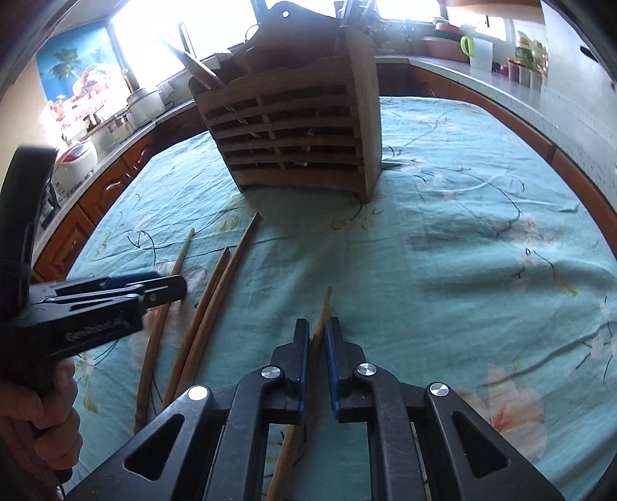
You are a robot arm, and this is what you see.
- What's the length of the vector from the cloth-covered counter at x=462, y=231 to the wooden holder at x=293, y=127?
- 14.4 cm
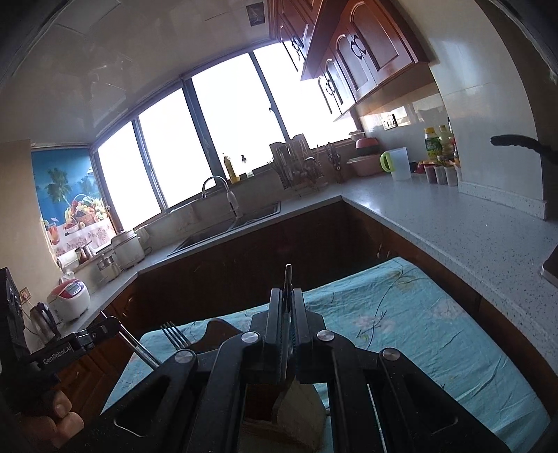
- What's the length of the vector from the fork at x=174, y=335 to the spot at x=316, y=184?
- 138.5 cm
